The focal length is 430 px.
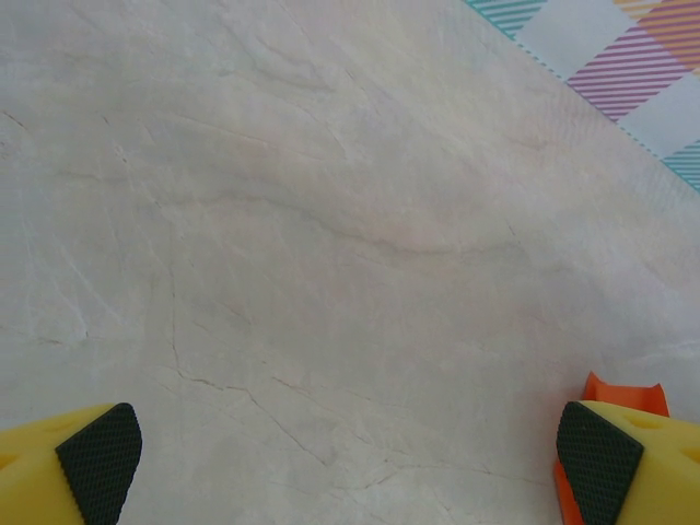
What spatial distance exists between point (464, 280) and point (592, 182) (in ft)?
0.777

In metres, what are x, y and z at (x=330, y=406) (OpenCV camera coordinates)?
(-0.007, 0.082, 0.246)

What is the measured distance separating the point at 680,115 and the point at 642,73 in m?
0.077

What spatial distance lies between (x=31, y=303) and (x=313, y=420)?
0.153 meters

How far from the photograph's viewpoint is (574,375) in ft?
1.111

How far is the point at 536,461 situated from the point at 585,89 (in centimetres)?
44.9

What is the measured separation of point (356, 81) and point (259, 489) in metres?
0.301

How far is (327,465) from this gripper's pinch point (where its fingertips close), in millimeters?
159

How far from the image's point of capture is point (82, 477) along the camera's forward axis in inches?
2.94

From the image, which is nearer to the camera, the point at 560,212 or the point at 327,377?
the point at 327,377

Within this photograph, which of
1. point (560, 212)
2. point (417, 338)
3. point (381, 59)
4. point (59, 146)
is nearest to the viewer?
point (59, 146)

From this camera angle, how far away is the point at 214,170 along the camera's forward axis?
0.879ft

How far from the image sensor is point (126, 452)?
89 millimetres

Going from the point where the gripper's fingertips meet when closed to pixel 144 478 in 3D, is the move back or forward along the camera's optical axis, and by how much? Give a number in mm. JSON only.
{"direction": "forward", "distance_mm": 103}

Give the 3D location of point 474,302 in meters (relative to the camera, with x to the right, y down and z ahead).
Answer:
(0.097, 0.029, 0.321)

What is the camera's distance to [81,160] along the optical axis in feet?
0.770

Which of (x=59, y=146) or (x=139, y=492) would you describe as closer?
(x=139, y=492)

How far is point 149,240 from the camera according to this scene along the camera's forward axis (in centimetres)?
23.5

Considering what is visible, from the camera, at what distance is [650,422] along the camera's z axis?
0.252 feet

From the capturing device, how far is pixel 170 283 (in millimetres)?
232

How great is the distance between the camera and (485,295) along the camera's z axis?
12.91 inches

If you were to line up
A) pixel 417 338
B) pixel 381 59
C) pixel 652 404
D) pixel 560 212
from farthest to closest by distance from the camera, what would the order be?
pixel 560 212
pixel 381 59
pixel 652 404
pixel 417 338

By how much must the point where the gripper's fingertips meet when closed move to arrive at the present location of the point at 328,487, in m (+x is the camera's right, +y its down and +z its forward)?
(-0.009, 0.085, 0.137)

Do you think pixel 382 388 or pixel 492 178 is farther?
pixel 492 178

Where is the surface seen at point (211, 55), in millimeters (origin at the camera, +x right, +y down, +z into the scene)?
(-92, -146, 298)

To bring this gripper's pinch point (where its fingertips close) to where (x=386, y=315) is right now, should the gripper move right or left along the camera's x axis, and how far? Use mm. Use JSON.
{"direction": "right", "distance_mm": 27}

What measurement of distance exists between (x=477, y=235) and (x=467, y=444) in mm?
159
